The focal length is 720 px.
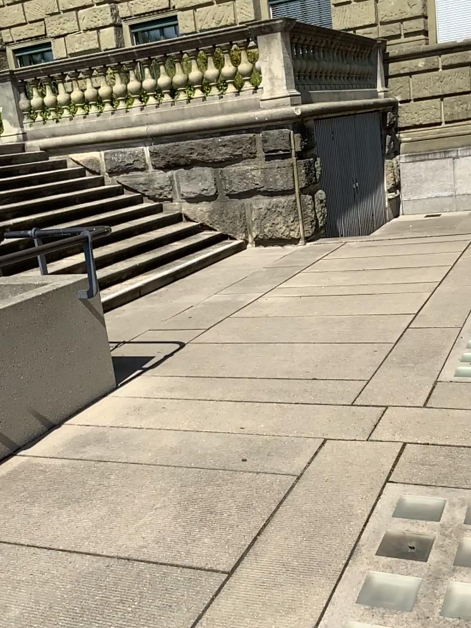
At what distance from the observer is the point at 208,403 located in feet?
13.8

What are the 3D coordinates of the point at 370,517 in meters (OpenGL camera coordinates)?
(0.52, -0.79, -2.73)

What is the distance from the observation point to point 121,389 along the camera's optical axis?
4614 mm

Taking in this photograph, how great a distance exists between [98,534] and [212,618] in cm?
79

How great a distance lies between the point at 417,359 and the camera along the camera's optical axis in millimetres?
4425

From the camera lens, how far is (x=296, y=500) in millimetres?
2965

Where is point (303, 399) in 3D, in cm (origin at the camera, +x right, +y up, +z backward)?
(39, -49, -407)

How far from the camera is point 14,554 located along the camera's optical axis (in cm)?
287

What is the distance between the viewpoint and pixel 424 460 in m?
3.14

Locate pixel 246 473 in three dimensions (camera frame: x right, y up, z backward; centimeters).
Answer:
(5, -74, -328)

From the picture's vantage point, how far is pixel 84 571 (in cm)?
268

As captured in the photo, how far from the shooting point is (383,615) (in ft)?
7.13

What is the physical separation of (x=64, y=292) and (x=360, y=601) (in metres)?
2.81

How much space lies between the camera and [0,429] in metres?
3.83
